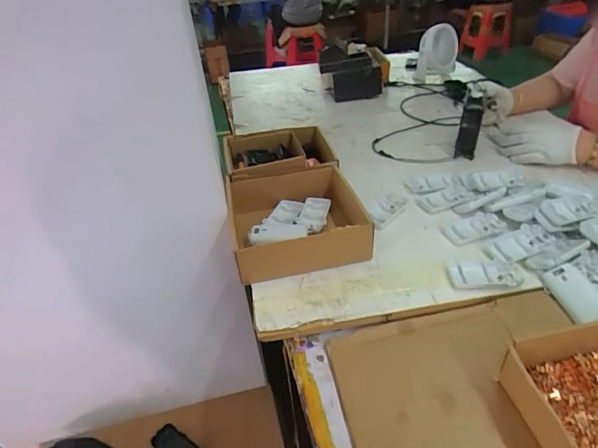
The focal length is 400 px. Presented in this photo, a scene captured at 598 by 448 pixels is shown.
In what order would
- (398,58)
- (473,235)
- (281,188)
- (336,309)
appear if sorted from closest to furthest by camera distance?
1. (336,309)
2. (473,235)
3. (281,188)
4. (398,58)

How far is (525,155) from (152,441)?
36.90 inches

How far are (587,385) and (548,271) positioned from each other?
16.7 centimetres

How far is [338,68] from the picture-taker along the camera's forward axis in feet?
3.424

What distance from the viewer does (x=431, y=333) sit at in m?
0.507

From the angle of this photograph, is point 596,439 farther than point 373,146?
No

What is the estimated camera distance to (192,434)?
31.38 inches

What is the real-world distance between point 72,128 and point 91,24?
0.178 m

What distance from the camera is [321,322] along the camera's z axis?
0.517m

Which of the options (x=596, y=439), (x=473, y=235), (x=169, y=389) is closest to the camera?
(x=596, y=439)

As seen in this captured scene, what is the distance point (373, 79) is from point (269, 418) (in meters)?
0.874

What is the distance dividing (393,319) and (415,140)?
50.5 centimetres

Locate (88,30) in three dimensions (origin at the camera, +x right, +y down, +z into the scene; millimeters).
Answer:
(-203, -187, 382)

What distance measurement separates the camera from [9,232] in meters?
0.585

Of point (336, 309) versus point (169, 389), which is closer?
point (336, 309)

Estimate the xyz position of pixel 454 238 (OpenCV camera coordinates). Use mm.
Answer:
(243, 22, 623)

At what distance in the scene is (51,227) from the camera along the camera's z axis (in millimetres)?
597

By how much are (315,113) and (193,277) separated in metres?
0.587

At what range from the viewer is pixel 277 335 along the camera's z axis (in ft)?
1.678

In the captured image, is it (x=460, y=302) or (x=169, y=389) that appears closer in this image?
(x=460, y=302)

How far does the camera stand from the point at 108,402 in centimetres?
78.6

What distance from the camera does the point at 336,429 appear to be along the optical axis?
434mm

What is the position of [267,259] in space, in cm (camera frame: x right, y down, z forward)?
(-4.4, 4.9, 55.4)
